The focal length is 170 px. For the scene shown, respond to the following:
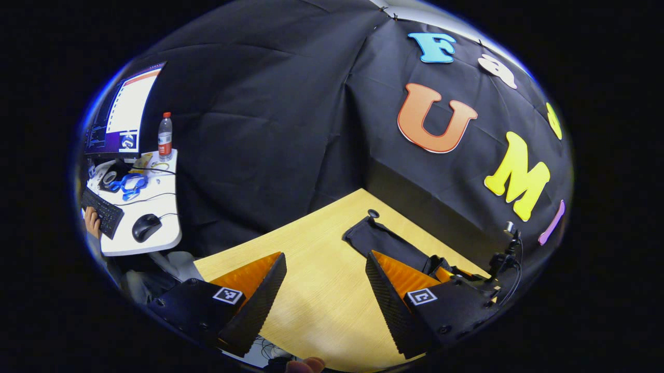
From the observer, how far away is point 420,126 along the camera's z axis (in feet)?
1.794

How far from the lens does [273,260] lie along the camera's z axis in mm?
129

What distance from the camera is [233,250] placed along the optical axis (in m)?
0.308

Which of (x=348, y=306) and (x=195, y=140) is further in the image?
(x=195, y=140)

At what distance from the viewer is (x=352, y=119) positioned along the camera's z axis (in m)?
0.706

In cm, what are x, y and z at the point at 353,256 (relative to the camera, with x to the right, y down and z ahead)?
(5.8, 20.6, 41.9)

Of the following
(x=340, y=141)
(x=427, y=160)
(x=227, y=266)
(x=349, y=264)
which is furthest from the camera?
(x=340, y=141)

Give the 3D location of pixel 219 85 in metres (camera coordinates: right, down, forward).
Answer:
(-0.413, -0.436, 0.381)

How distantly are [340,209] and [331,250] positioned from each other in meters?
0.214

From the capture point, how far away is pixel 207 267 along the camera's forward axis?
0.242m

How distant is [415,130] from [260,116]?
617 mm

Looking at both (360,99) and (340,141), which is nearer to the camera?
(360,99)

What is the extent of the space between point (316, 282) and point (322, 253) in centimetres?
9.5

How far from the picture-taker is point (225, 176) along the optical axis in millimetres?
622

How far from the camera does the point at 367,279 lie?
35.9 centimetres

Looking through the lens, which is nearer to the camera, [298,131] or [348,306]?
[348,306]

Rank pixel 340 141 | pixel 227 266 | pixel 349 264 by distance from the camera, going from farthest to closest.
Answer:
1. pixel 340 141
2. pixel 349 264
3. pixel 227 266

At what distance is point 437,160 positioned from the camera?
0.545 metres

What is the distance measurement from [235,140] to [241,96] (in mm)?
207

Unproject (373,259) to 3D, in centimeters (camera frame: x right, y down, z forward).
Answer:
(3.7, 6.9, 13.1)

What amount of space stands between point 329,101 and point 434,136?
480 millimetres

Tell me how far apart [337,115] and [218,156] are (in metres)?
0.573

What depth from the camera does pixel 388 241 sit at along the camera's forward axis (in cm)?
51.9
